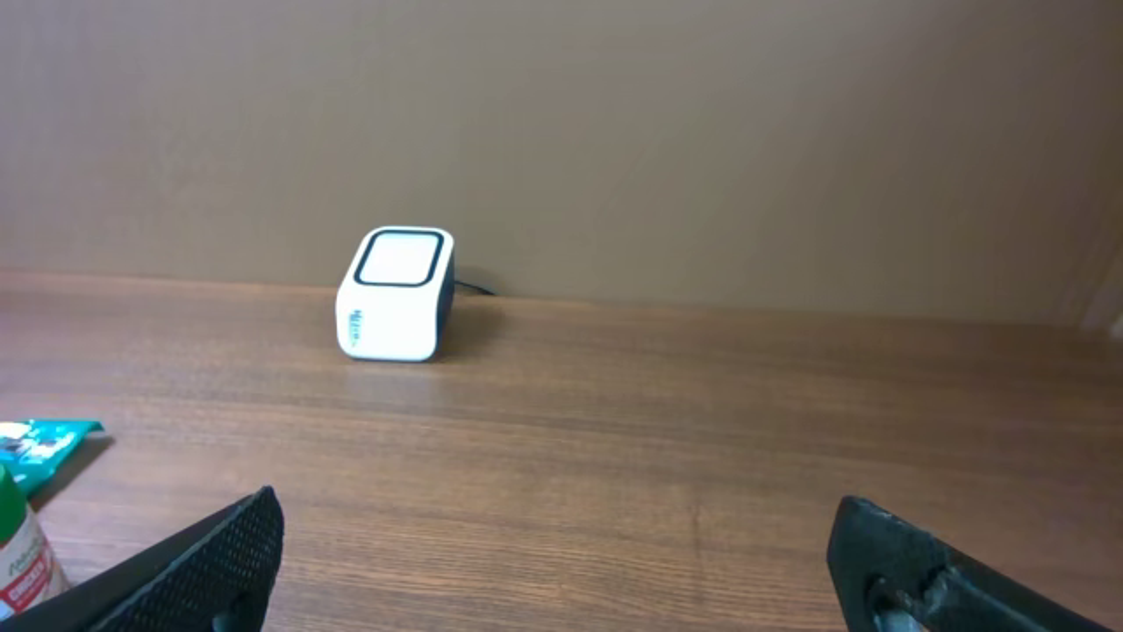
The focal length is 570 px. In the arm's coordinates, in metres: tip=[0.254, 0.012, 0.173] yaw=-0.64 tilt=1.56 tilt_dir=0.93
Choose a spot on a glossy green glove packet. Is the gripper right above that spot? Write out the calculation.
Glossy green glove packet: at (41, 441)
Going straight down, the gripper lands: below the picture
Error right in the picture ≈ -0.335 m
Error up in the picture ≈ 0.223 m
Picture right, in the arm's axes = (cos(yaw), sin(yaw)) = (cos(-0.64), sin(-0.64)) = (0.802, -0.597)
Picture up, in the arm's axes = (-sin(yaw), cos(yaw)) = (0.597, 0.802)
Move = error right * picture right + error up * picture up = -0.335 * (0.802, -0.597) + 0.223 * (0.597, 0.802) = (-0.136, 0.379) m
New position = tip + move = (0.254, 0.012) + (-0.136, 0.379) = (0.118, 0.391) m
Length of the move = sqrt((-0.136)^2 + 0.379^2) = 0.403 m
Lined up (within 0.02 m)? 0.403 >= 0.02, so no
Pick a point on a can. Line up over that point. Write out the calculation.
Can: at (32, 580)
Going straight down, the gripper lands: below the picture
Error right in the picture ≈ -0.222 m
Error up in the picture ≈ 0.098 m
Picture right, in the arm's axes = (cos(yaw), sin(yaw)) = (cos(-0.64), sin(-0.64)) = (0.802, -0.597)
Picture up, in the arm's axes = (-sin(yaw), cos(yaw)) = (0.597, 0.802)
Move = error right * picture right + error up * picture up = -0.222 * (0.802, -0.597) + 0.098 * (0.597, 0.802) = (-0.120, 0.211) m
New position = tip + move = (0.254, 0.012) + (-0.120, 0.211) = (0.134, 0.223) m
Length of the move = sqrt((-0.120)^2 + 0.211^2) = 0.243 m
Lined up before the move (within 0.02 m)? 0.243 >= 0.02, so no
